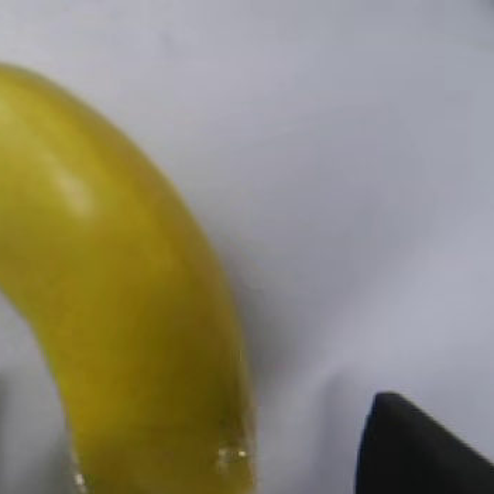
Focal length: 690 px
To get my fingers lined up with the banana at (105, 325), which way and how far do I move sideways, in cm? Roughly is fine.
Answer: left: 1 centimeter
